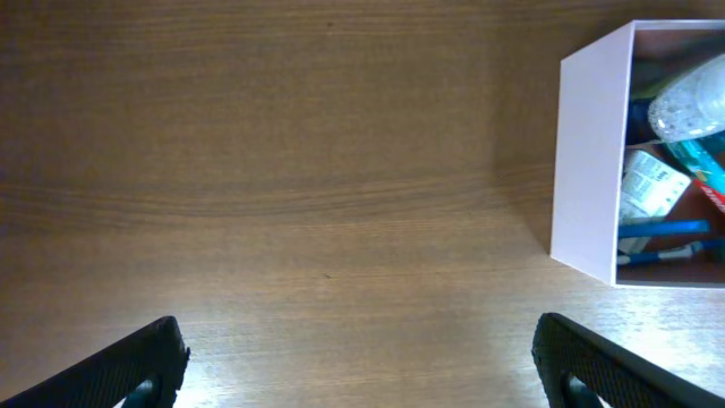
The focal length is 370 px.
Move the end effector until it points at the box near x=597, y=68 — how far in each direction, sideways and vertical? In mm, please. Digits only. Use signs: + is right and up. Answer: [185, 42]
